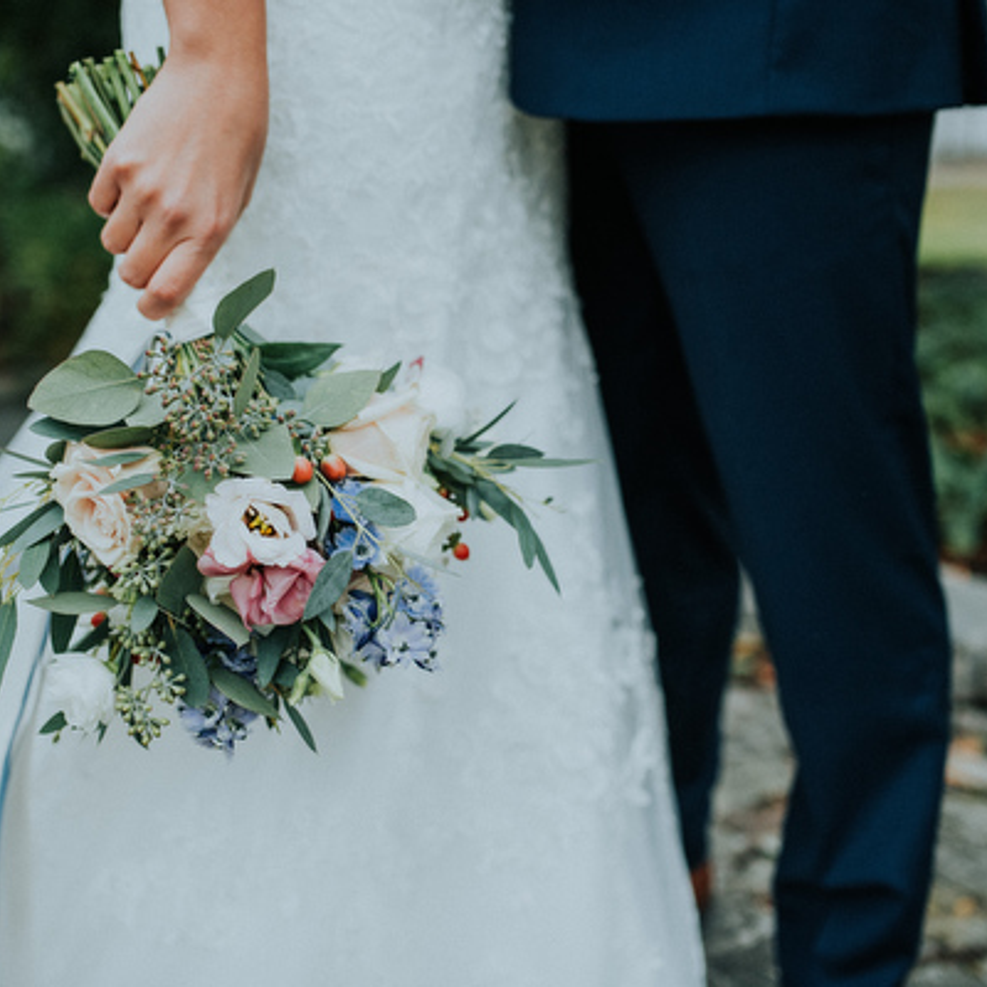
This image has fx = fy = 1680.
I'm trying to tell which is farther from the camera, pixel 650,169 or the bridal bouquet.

Pixel 650,169.

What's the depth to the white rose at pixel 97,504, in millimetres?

Roughly 974 mm.

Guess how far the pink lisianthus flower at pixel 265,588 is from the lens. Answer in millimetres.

Roughly 984 mm.

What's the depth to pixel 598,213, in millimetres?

Roughly 1310 mm.

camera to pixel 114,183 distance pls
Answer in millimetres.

Roughly 1019 mm.

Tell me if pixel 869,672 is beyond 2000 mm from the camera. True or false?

False.

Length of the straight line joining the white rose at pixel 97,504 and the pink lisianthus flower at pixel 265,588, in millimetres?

Roughly 109 mm.

